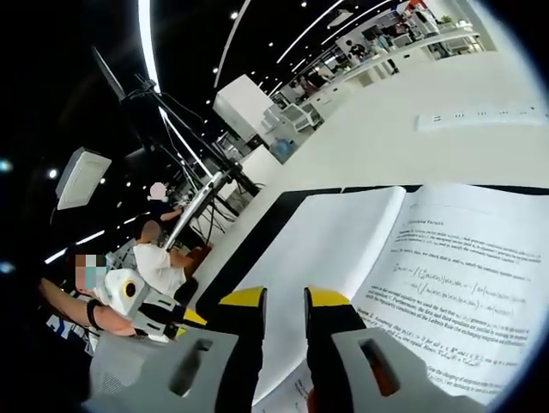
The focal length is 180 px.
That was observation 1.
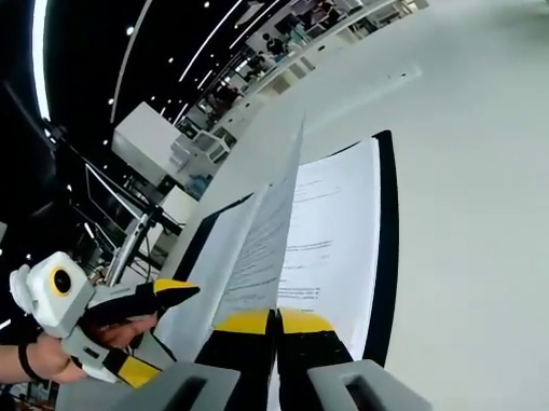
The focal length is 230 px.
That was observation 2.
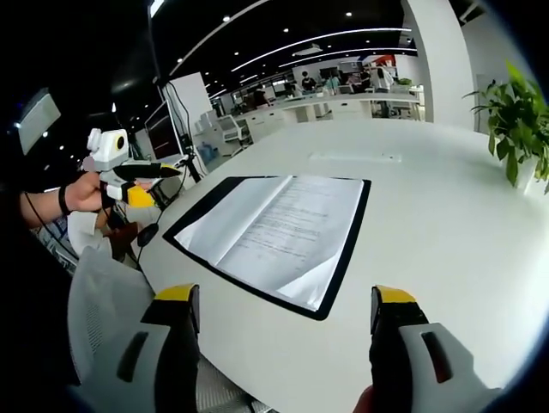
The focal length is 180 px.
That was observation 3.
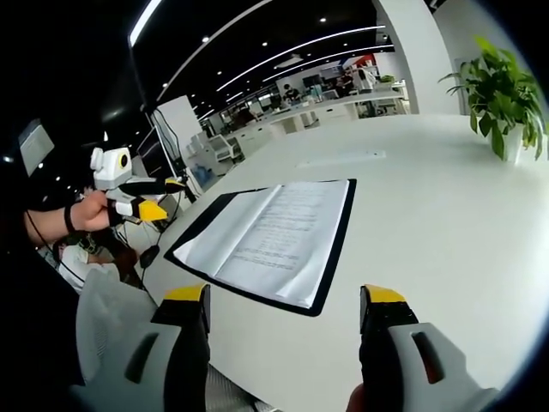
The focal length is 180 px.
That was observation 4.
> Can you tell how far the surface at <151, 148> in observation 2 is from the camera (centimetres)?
Approximately 398.0cm
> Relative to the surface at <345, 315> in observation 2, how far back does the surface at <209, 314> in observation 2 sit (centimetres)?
Approximately 12.3cm
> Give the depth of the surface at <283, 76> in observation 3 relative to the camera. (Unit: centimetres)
Approximately 455.8cm
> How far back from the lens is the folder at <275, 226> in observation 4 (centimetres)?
Approximately 34.5cm
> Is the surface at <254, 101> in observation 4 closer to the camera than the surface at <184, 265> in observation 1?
No
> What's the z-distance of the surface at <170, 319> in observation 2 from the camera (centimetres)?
Approximately 34.4cm
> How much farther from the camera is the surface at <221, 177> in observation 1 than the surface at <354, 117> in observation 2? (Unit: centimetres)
16.0cm
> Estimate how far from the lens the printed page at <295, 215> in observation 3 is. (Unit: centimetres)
Approximately 33.8cm
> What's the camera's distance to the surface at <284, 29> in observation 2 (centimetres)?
Approximately 426.4cm
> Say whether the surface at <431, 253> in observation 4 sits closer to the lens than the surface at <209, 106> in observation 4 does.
Yes
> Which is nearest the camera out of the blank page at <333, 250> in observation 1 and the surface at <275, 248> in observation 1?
The blank page at <333, 250> in observation 1
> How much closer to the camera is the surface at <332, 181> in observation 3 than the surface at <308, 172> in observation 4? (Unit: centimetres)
11.8cm
